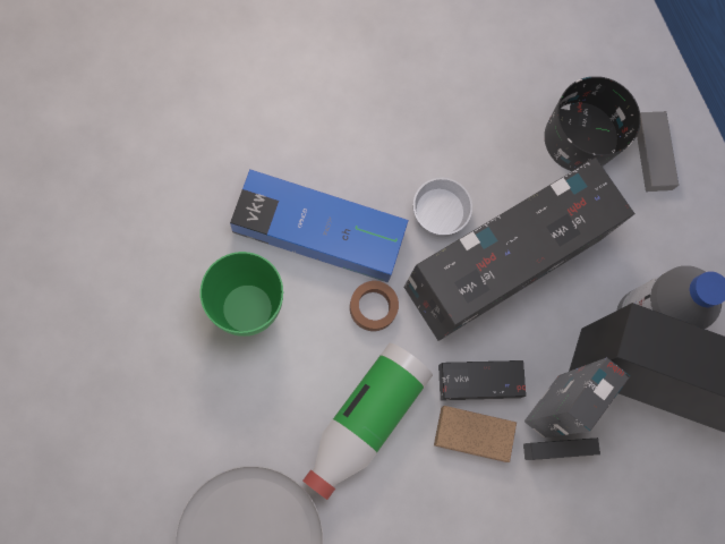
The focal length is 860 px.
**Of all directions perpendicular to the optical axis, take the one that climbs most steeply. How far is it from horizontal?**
About 13°.

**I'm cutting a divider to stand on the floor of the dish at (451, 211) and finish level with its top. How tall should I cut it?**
About 1.9 cm.

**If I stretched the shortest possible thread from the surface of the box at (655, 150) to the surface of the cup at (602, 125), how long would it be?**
About 2.4 cm.

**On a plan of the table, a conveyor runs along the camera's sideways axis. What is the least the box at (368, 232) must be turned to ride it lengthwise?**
About 17°.

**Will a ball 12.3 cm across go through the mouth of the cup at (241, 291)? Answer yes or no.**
No.

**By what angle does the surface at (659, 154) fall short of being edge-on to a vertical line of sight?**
About 90°.

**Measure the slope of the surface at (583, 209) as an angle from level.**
About 0°.

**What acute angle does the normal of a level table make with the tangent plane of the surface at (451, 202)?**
About 89°.

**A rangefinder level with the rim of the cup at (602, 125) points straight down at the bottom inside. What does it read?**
About 5.5 cm.

